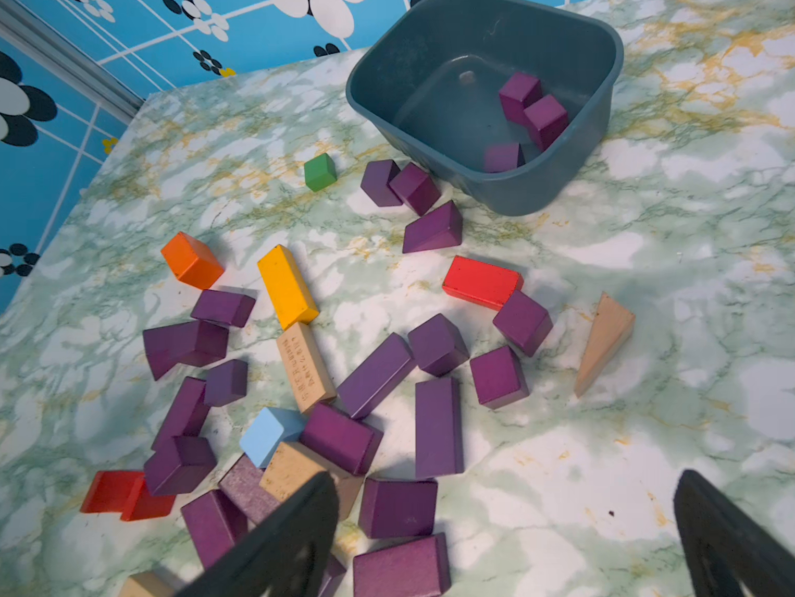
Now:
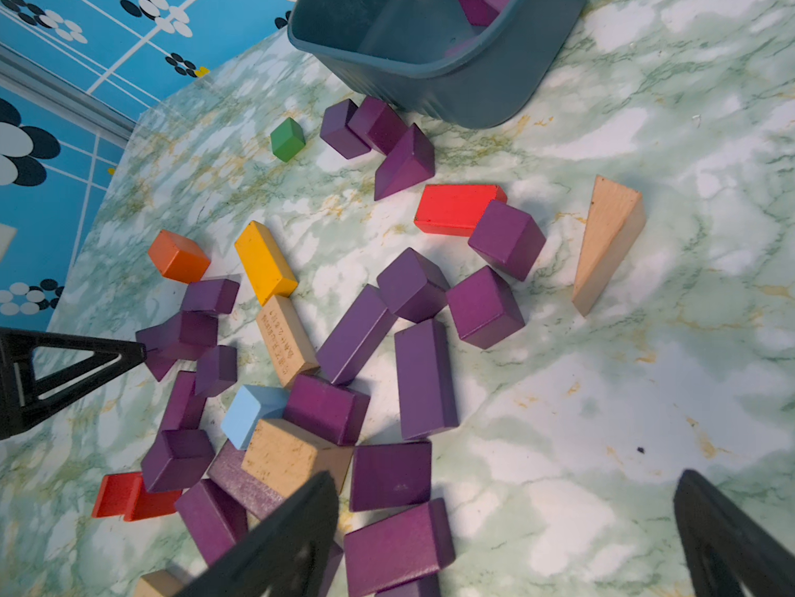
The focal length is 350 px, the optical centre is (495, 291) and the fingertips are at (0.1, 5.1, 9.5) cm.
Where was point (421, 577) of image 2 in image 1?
out of view
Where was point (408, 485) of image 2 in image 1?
[416, 519]
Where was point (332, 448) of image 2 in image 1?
[349, 477]
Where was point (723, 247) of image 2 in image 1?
[687, 363]
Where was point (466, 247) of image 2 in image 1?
[484, 316]
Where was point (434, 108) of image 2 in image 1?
[467, 186]
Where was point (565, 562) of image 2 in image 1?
out of view
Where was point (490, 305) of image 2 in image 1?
[508, 380]
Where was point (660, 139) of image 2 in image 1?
[650, 264]
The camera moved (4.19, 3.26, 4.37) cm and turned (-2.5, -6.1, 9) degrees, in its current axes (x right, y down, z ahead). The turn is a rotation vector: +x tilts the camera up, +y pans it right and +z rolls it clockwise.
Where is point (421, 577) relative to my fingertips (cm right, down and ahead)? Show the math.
In image 1: out of view, so can't triangulate
Estimated depth ≈ 16.9 cm
Right of the camera ≈ -3.6 cm
Down from the camera ≈ 12.9 cm
From the fingertips = (right, down, depth) - fingertips = (-3.6, 12.9, 16.9) - (0.1, 5.1, 9.5) = (-3.7, 7.8, 7.4) cm
Between the fingers? no
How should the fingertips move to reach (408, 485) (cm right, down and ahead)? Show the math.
In image 1: (416, 519)
Lens distortion: small
With the camera's turn undone = (416, 519) rotated by (2.5, 6.1, -9) degrees = (490, 501)
Shift in x = 490 - 408 = 82 px
Pixels from centre = 490 - 495 = -5 px
Depth = (focal length * move right - pixels from centre * move ahead) / shift = (350 * 4.19 - (-5) * 4.37) / 82 = (1466.5 - (-21.85)) / 82 = 1488.35 / 82 = 18.2 cm
Right of the camera ≈ -4.6 cm
Down from the camera ≈ 9.4 cm
From the fingertips = (right, down, depth) - fingertips = (-4.6, 9.4, 18.2) - (0.1, 5.1, 9.5) = (-4.7, 4.3, 8.7) cm
Between the fingers? no
